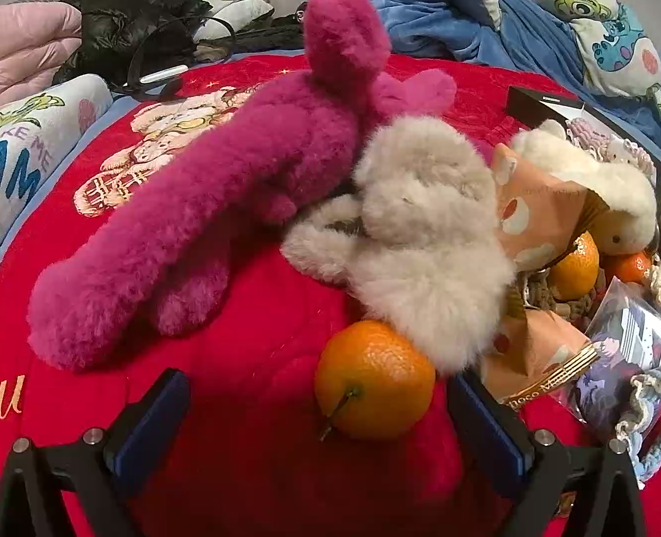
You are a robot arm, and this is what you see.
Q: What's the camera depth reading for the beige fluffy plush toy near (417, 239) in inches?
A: Roughly 3.4 inches.
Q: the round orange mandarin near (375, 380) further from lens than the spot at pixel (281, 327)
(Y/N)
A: N
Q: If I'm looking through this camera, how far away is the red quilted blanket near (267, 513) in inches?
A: Somewhere near 2.8 inches.
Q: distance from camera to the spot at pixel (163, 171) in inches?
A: The camera is 3.3 inches from the spot at pixel (163, 171).
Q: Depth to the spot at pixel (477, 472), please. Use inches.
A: The camera is 3.1 inches from the spot at pixel (477, 472).
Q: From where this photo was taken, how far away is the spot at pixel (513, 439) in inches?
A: Depth: 2.5 inches.
